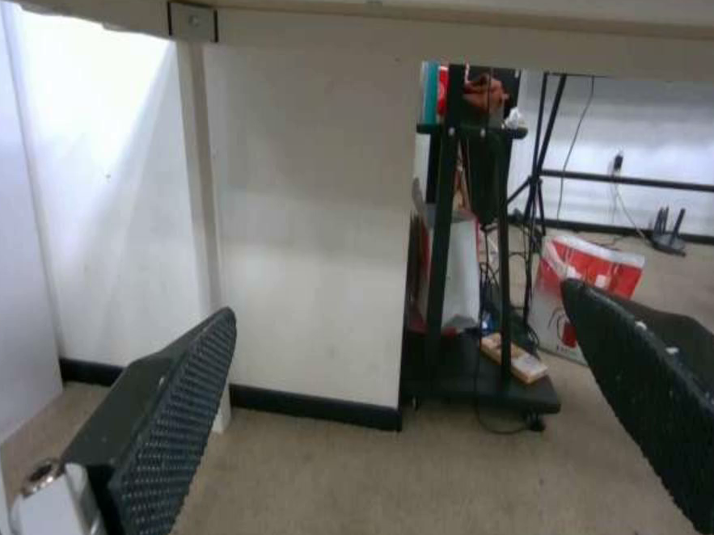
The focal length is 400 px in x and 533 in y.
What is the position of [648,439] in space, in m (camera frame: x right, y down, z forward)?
(0.063, 0.028, 0.083)

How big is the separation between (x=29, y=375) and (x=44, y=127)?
446mm

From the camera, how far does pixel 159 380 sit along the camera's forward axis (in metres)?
0.084

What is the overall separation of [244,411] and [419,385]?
0.458 metres

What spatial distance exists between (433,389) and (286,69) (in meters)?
0.679

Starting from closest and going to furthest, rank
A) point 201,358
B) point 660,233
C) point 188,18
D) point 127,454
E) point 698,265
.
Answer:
point 127,454 < point 201,358 < point 188,18 < point 698,265 < point 660,233

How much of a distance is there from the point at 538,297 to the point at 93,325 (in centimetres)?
135.4

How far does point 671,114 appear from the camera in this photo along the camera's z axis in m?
2.603

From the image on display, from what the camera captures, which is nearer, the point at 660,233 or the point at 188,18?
the point at 188,18

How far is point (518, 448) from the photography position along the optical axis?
3.196ft

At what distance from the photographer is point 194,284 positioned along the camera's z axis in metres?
0.977

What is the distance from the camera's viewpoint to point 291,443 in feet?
3.107

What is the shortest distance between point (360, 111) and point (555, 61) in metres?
0.369

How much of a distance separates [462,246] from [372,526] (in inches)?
23.77

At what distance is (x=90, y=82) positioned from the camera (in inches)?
34.82

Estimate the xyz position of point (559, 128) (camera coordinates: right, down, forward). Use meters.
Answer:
(1.418, -0.723, 2.723)

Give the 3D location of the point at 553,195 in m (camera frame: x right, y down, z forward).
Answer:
(1.421, -0.385, 2.820)

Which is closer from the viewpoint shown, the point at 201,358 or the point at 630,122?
the point at 201,358

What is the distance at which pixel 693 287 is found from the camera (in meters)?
2.049

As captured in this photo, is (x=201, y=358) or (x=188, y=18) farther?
(x=188, y=18)

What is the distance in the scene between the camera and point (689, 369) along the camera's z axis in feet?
0.242

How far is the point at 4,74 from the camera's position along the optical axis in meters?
0.839

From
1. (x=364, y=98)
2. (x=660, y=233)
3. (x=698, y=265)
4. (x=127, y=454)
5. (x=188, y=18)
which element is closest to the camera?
(x=127, y=454)
